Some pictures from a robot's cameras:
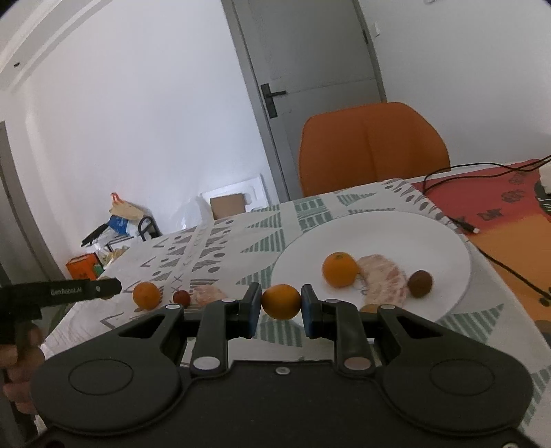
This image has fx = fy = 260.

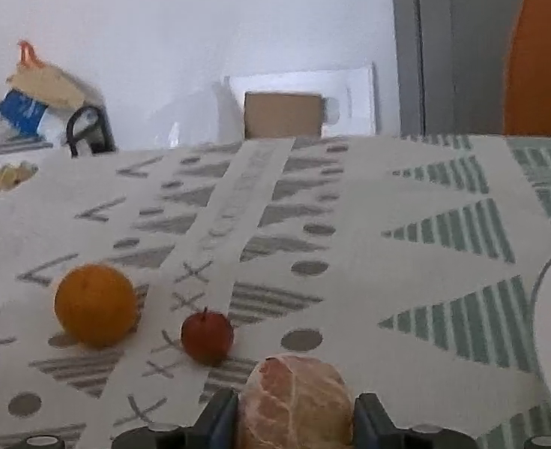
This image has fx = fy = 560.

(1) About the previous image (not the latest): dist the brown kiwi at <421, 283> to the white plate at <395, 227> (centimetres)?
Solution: 10.3
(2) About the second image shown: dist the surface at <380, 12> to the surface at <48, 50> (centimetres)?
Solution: 115.0
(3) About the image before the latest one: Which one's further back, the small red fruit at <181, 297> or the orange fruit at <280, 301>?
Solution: small red fruit
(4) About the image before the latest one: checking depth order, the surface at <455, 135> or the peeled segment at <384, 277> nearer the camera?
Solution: peeled segment at <384, 277>
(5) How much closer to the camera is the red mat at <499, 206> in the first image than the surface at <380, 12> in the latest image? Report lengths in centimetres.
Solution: 121.0
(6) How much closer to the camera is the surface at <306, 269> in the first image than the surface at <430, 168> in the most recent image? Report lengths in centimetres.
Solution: 10.5
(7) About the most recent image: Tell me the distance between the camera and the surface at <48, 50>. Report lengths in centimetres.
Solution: 182.2
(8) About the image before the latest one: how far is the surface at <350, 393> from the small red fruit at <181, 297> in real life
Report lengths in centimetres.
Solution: 30.6
